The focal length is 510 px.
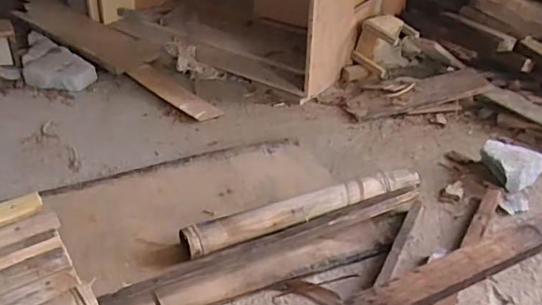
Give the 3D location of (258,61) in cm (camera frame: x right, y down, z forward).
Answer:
(-4.2, -31.0, 171.9)

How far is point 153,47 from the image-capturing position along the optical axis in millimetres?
1767

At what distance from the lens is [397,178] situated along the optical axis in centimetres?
117.2

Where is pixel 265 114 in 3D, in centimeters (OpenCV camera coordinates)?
(-1.8, -11.2, 150.4)

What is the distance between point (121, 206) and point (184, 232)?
0.226 metres

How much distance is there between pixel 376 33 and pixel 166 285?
105.7 centimetres

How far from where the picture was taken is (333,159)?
4.399 ft

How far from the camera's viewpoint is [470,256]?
49.5cm

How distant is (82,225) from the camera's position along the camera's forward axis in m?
1.079

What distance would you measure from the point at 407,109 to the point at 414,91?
6.9cm

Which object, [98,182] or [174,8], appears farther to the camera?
[174,8]

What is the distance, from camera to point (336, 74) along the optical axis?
162.6cm

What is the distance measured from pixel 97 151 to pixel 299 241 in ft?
2.075

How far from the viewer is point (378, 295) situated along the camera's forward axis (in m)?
0.452

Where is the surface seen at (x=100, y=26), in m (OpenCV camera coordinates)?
(-0.636, -0.471, 1.866)

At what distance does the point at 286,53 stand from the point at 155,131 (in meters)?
0.569

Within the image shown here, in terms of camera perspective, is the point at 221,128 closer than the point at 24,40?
Yes

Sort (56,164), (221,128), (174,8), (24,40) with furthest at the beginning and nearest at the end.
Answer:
(174,8)
(24,40)
(221,128)
(56,164)

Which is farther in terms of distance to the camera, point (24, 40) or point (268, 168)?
point (24, 40)

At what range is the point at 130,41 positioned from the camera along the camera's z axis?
1.788 m

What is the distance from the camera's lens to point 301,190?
124.2 cm

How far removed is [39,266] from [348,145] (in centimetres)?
100.7

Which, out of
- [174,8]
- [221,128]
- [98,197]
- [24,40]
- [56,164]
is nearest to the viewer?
[98,197]
